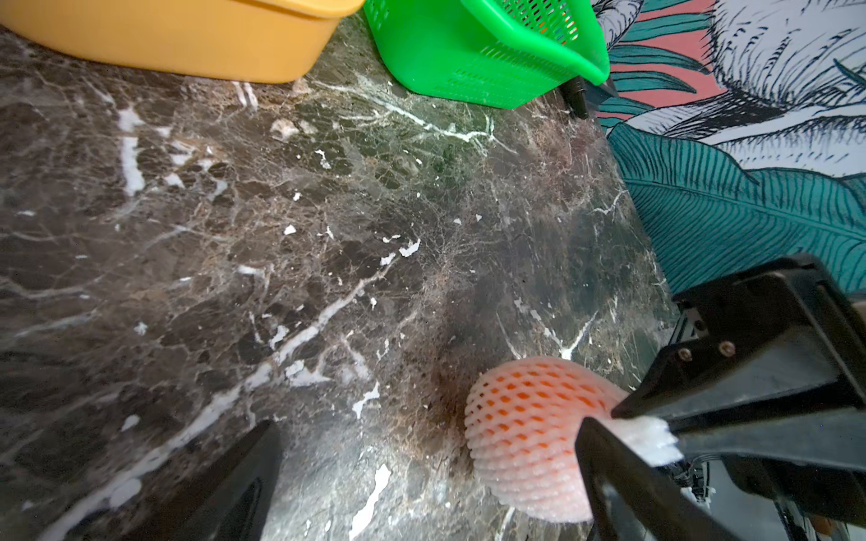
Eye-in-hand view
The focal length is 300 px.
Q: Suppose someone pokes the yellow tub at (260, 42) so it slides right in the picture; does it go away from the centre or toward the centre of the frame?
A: toward the centre
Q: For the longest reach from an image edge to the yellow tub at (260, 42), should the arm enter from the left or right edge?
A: right
